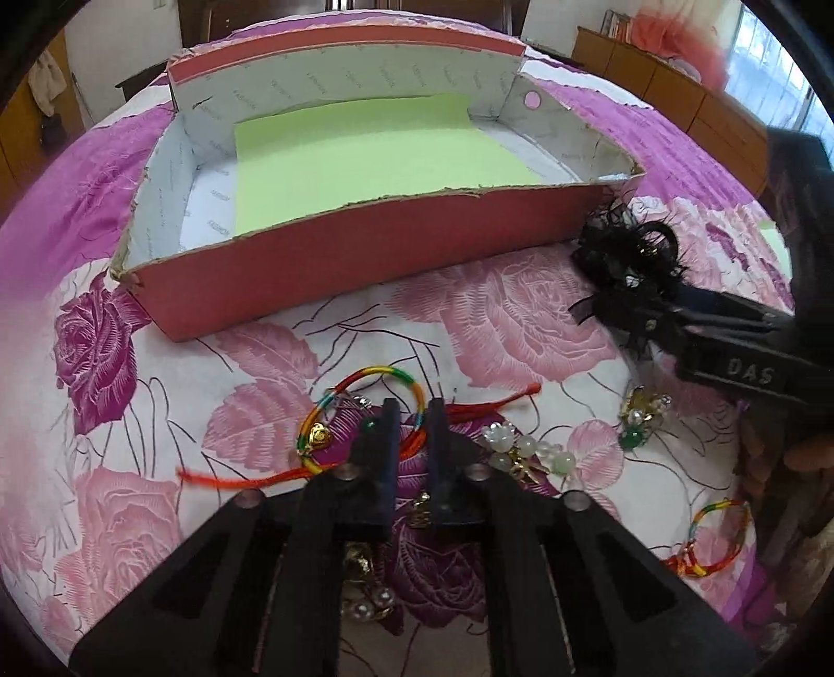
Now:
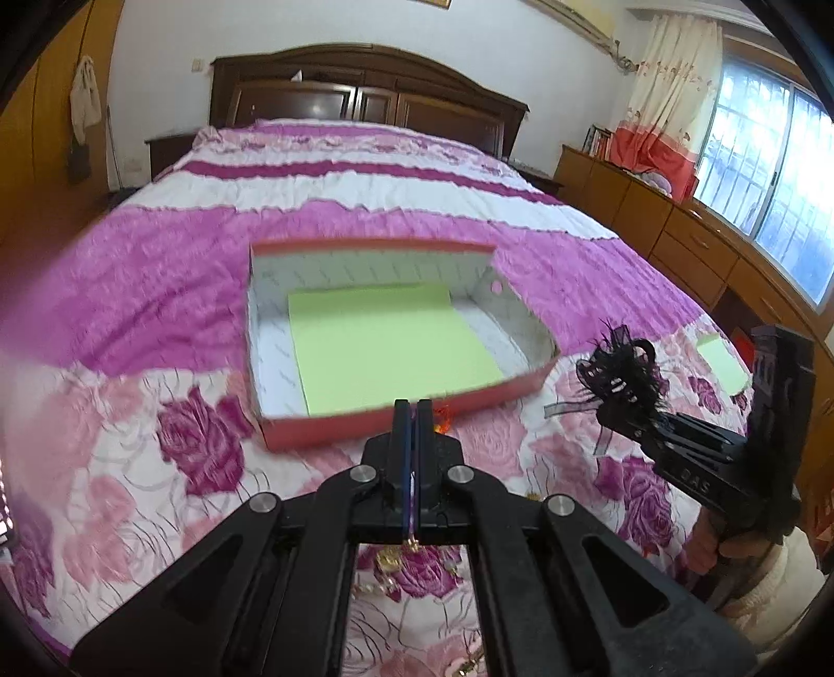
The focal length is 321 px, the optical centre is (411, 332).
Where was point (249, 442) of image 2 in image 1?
[143, 333]
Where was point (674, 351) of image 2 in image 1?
[739, 226]
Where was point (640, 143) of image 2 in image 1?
[664, 29]
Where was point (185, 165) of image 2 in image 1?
[153, 83]
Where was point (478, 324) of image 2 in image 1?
[512, 144]
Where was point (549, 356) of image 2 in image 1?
[625, 174]
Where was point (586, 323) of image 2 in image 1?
[649, 166]
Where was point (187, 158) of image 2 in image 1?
[156, 78]
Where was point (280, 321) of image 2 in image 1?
[226, 164]
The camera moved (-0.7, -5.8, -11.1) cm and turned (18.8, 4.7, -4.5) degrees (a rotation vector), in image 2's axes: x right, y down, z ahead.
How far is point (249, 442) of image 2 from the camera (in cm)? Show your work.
Match in image 1: (143, 333)
Lens distortion: too large to triangulate
Estimated depth ≈ 20.0 cm
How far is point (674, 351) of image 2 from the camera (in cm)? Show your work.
Match in image 1: (739, 226)
Lens distortion: too large to triangulate
Estimated depth ≈ 45.1 cm
